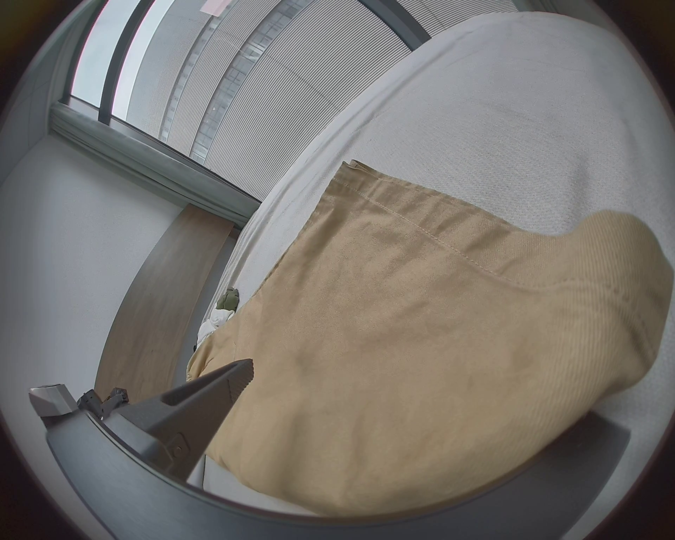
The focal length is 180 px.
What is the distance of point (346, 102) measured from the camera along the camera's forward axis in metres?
0.74

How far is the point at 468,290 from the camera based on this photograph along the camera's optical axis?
6.6 centimetres

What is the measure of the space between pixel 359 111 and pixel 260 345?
1.664 feet

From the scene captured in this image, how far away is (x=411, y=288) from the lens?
0.09 m

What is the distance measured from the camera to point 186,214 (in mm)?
1010

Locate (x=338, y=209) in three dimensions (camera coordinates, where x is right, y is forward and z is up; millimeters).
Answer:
(1, 160, 56)

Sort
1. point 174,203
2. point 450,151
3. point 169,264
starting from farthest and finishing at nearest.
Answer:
point 174,203 > point 169,264 > point 450,151

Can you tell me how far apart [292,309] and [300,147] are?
1.10 metres

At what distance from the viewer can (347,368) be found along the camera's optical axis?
0.09 m

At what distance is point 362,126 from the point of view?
0.26 metres

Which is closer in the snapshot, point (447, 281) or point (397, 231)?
point (447, 281)

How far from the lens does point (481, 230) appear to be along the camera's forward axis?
2.70 inches

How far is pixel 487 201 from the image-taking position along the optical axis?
2.82 inches

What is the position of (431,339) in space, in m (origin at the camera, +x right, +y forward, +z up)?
(0.040, 0.069, -0.029)

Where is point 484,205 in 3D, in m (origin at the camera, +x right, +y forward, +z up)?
(0.074, 0.072, 0.033)

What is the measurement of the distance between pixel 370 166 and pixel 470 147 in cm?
11.0

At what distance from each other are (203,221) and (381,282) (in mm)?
1412

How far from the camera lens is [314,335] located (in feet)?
0.40

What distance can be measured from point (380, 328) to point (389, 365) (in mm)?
19

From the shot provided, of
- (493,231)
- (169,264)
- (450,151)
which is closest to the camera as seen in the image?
(493,231)

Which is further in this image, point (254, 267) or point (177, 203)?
point (177, 203)

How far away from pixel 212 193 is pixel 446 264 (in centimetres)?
137.5
